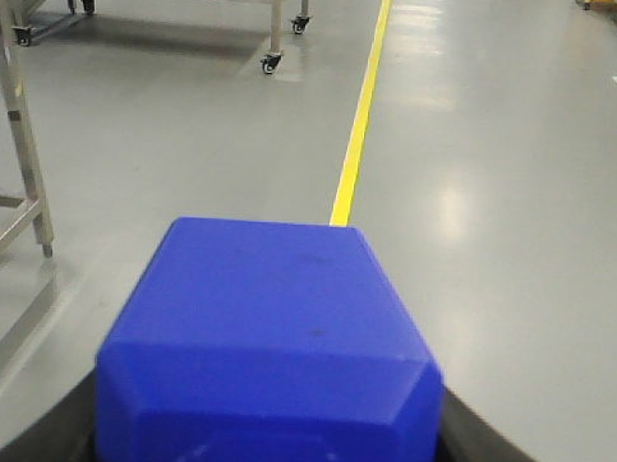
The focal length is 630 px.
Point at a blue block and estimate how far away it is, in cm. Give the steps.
Pixel: (266, 364)
Opposite edges: (97, 391), (441, 393)
Size in the image = sqrt((441 - 97)^2 + (393 - 391)^2) = 344 px
True size ≈ 4.7 cm
Depth = focal length * true size / size in the image = 630 * 4.7 / 344 = 8.6 cm
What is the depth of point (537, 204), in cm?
216.6
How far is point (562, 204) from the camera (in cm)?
217.0
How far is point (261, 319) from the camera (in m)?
0.101
